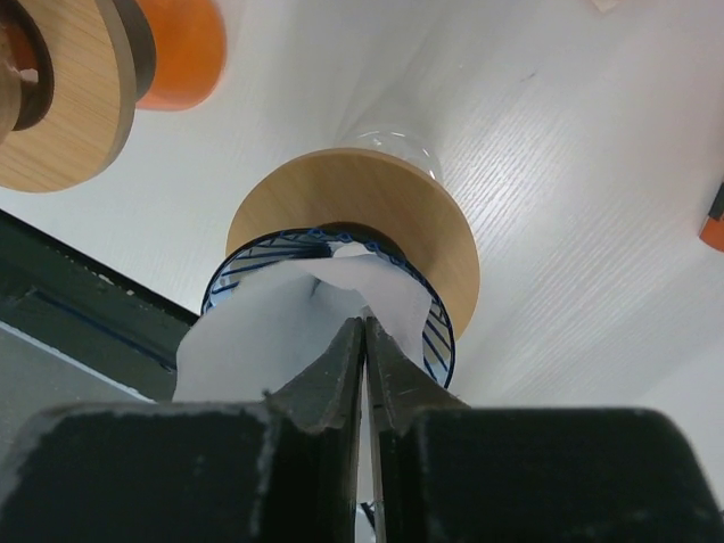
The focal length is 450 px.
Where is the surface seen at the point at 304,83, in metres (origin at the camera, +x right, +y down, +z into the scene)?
(-0.040, -0.131, 0.311)

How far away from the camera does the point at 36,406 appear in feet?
1.684

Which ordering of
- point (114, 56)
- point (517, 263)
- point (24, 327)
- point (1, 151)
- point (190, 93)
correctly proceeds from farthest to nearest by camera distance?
point (24, 327) → point (517, 263) → point (190, 93) → point (1, 151) → point (114, 56)

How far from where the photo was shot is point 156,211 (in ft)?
1.235

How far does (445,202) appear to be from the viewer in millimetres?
188

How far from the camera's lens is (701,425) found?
15.29 inches

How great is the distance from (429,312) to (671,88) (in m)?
0.245

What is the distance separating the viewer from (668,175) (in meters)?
0.300

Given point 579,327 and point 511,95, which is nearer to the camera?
point 511,95

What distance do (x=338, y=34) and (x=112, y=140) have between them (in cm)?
16.5

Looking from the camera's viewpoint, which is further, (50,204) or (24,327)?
(24,327)

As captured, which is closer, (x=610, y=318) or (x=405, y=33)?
(x=405, y=33)

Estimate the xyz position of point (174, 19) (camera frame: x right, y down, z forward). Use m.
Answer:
(-0.112, -0.151, 0.266)

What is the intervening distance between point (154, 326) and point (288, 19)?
0.991 feet

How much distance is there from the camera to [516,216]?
33.0cm

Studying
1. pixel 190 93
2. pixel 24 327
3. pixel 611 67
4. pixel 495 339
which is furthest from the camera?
pixel 24 327

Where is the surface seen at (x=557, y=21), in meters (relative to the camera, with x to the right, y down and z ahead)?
(0.120, -0.154, 0.270)

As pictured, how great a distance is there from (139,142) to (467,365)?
1.087ft

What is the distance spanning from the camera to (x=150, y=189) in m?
0.368

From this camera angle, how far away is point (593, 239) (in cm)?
32.8

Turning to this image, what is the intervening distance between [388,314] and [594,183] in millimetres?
240

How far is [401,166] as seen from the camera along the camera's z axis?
184 mm

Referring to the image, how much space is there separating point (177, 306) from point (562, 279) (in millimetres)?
343
